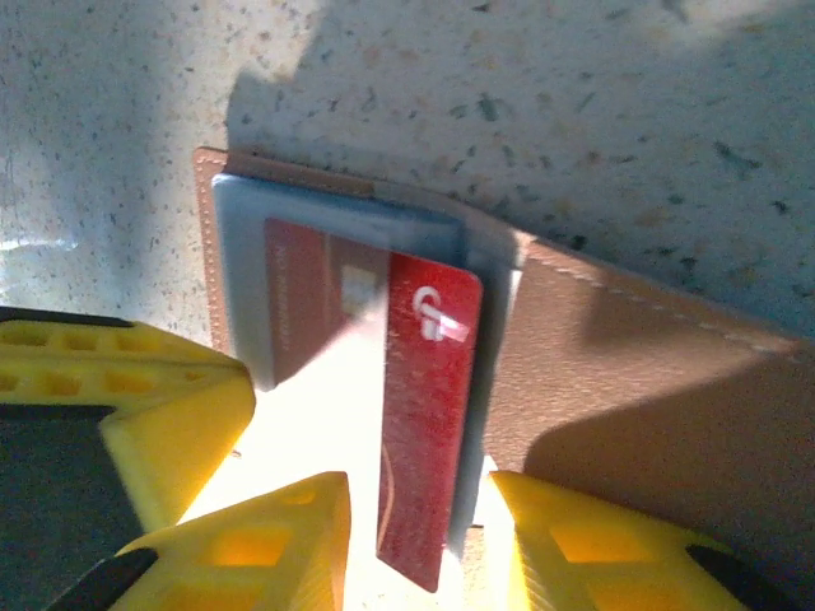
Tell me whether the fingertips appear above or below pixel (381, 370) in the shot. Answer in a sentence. The fingertips appear below pixel (381, 370) in the shot.
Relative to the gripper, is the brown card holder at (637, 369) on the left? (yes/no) No
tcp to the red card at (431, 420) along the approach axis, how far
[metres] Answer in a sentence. The along-axis distance from the fingertips to the red card at (431, 420) works out to 0.015m.
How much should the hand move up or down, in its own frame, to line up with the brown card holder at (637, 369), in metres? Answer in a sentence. On the wrist cam picture, the brown card holder at (637, 369) is away from where the fingers aim, vertically, by 0.033m up.
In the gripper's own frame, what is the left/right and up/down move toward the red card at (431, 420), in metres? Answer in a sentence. Relative to where the gripper currently aims, the red card at (431, 420) lies 0.003m right and 0.005m up.
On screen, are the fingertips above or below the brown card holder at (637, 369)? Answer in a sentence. In the photo, the fingertips are below the brown card holder at (637, 369).
